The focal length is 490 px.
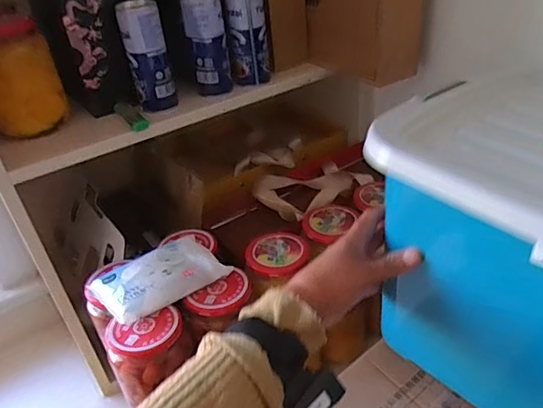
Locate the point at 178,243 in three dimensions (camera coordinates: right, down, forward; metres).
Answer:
(-0.119, 0.052, 0.639)

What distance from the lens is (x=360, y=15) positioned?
0.671 meters

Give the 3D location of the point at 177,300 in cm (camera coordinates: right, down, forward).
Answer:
(-10.9, 11.4, 57.6)

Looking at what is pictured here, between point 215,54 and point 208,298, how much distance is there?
331 millimetres

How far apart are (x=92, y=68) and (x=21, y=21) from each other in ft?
0.293

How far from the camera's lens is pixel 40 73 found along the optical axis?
63.6 centimetres

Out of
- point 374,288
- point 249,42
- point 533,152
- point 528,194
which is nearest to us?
point 528,194

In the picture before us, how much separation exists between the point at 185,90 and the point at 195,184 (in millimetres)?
133

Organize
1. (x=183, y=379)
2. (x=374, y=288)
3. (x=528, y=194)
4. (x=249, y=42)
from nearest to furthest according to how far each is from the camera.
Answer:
1. (x=183, y=379)
2. (x=528, y=194)
3. (x=374, y=288)
4. (x=249, y=42)

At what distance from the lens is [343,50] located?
72.1cm

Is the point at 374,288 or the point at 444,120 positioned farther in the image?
the point at 374,288

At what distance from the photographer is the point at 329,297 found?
41.8cm

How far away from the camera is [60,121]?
2.195 feet

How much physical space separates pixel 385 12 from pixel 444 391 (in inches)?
18.34

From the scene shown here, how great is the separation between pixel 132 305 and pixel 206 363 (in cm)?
22.9

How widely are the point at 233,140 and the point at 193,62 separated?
1.019 feet

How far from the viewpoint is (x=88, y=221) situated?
0.789 m

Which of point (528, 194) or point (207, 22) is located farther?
point (207, 22)

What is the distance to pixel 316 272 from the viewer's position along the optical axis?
43.1 cm

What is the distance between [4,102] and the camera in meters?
0.618

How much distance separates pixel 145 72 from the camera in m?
0.661

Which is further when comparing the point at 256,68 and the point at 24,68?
the point at 256,68

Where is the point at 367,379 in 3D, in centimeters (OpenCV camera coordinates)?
(10.9, 19.9, 54.1)
